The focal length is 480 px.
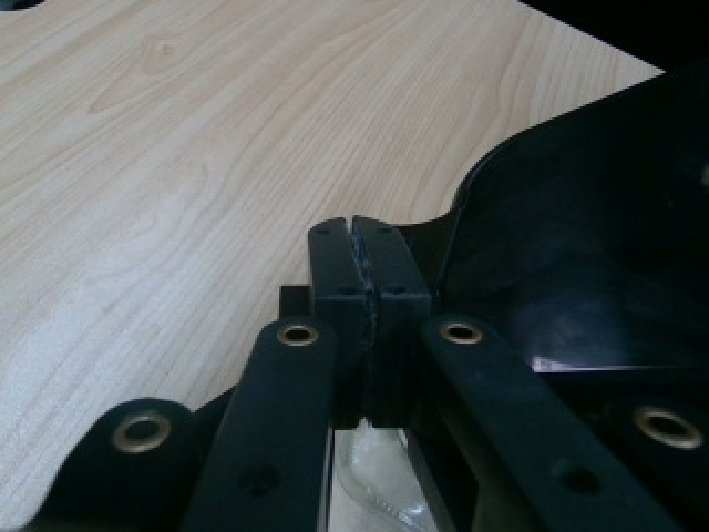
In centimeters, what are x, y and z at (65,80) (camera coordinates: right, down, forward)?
(-14.3, -9.2, 22.6)

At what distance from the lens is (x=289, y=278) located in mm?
203

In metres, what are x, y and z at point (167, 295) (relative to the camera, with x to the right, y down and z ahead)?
(-0.074, 0.012, 0.184)

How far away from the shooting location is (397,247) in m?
0.10

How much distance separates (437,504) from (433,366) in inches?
0.79

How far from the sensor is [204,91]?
24.7 centimetres

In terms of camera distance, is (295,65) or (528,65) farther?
(528,65)

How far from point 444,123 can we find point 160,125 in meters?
0.16

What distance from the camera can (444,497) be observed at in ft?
0.22

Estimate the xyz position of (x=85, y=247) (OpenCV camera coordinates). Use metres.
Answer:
(-0.108, -0.008, 0.185)

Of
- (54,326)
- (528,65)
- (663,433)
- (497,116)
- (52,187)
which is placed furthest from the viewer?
(528,65)

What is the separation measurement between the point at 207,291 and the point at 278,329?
0.12 m

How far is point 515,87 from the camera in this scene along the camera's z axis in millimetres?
325

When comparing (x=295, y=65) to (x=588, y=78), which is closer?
(x=295, y=65)

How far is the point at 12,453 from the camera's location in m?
0.14

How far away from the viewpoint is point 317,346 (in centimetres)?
7.3

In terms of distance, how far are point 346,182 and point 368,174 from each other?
14 millimetres

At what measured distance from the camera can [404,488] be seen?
0.17 m

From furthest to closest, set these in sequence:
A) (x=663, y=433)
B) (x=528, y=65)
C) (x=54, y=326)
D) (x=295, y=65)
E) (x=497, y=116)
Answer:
(x=528, y=65)
(x=497, y=116)
(x=295, y=65)
(x=54, y=326)
(x=663, y=433)

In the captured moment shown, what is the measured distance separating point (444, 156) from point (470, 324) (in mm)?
206

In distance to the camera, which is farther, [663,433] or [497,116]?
[497,116]

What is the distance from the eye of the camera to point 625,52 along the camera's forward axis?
1.313 feet
